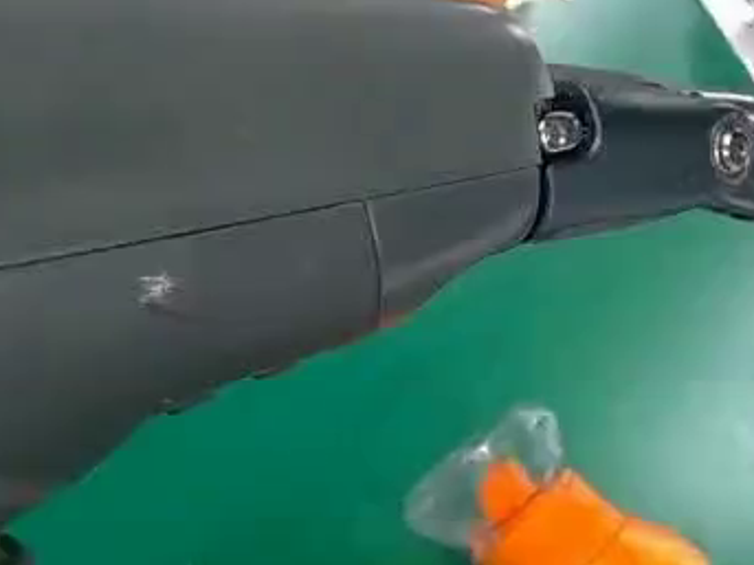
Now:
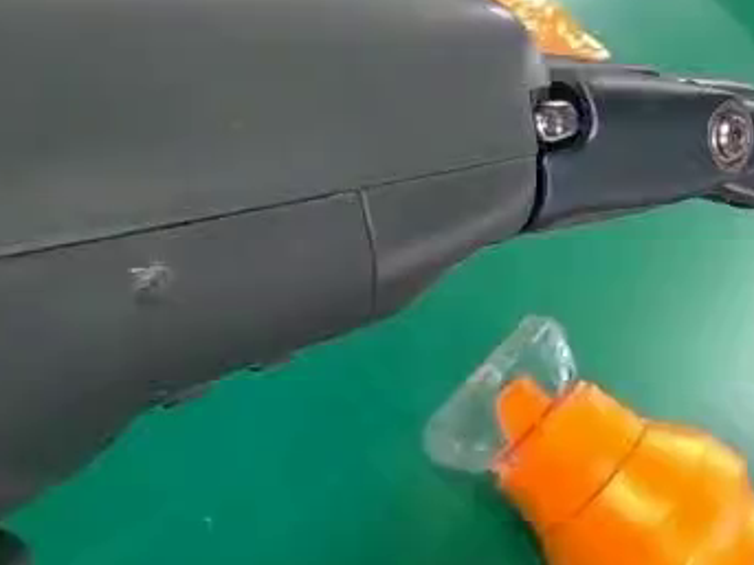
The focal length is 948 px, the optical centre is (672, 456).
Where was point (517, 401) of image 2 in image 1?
[503, 482]
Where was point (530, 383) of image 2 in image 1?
[518, 467]
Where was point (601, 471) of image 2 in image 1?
[576, 562]
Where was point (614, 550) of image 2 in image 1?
out of view
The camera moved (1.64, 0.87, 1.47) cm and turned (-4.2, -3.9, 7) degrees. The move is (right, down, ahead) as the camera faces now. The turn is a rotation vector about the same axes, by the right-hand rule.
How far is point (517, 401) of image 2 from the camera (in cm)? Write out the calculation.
Match in image 1: (503, 482)
Lens distortion: small
Corrected for the turn = (503, 482) rotated by (4.2, 3.9, -7) degrees = (569, 429)
Shift in x = 569 - 517 = 52 px
Pixels from centre = 569 - 672 = -103 px
Depth = (focal length · move right - pixels from centre · move ahead) / shift = (948 · 1.64 - (-103) · 1.47) / 52 = (1554.72 - (-151.41)) / 52 = 1706.13 / 52 = 32.8 cm
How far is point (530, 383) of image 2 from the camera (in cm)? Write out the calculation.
Match in image 1: (518, 467)
Lens distortion: small
Corrected for the turn = (518, 467) rotated by (4.2, 3.9, -7) degrees = (582, 412)
Shift in x = 582 - 530 = 52 px
Pixels from centre = 582 - 672 = -90 px
Depth = (focal length · move right - pixels from centre · move ahead) / shift = (948 · 1.64 - (-90) · 1.47) / 52 = (1554.72 - (-132.3)) / 52 = 1687.02 / 52 = 32.4 cm
